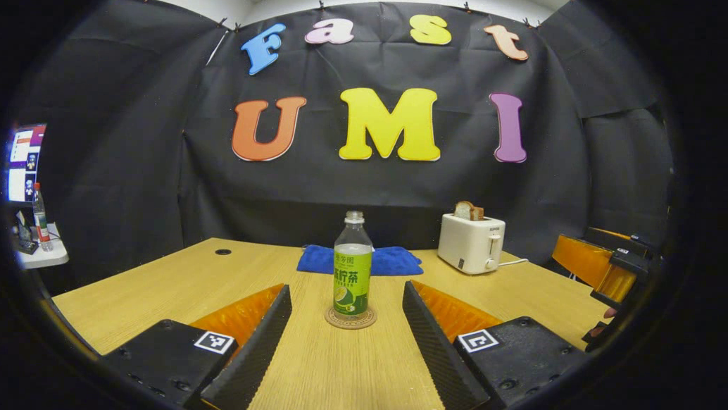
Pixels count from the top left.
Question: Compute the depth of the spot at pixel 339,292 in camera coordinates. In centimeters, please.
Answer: 32.3 centimeters

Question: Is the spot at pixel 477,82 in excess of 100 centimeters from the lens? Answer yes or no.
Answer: no

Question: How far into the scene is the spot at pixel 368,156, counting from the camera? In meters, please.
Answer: 0.721 meters

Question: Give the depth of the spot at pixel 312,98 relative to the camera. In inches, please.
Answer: 28.3 inches

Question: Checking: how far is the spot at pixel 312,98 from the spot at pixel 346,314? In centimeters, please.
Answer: 76.7 centimeters

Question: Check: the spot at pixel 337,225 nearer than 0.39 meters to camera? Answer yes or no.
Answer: no

